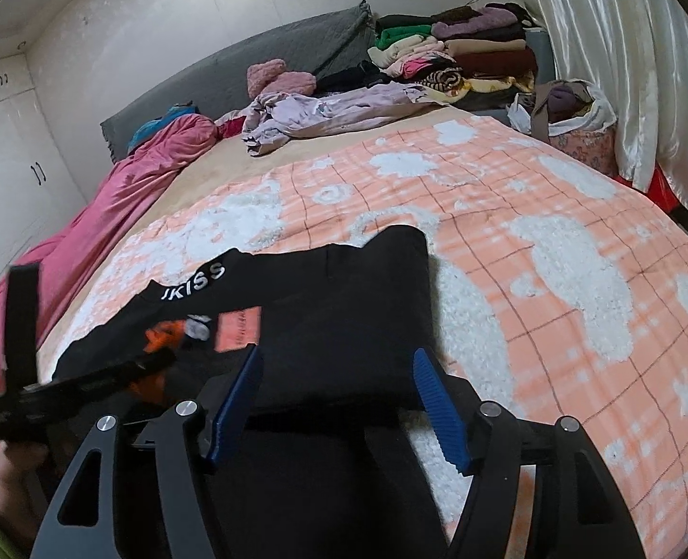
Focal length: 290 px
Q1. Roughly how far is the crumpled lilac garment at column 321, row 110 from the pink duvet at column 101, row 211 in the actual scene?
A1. ~79.1 centimetres

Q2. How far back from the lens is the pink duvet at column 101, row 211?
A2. Close to 67.3 centimetres.

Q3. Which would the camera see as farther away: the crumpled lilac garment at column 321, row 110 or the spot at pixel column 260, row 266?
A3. The more distant is the crumpled lilac garment at column 321, row 110.

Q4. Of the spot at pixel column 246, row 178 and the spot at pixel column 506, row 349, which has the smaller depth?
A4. I'd say the spot at pixel column 506, row 349.

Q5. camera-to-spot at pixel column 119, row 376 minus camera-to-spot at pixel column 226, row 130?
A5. -131.6 centimetres.

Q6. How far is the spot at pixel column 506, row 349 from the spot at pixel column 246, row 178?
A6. Looks like 64.6 centimetres.

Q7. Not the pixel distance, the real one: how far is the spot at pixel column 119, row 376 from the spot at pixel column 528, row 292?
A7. roughly 29.6 centimetres

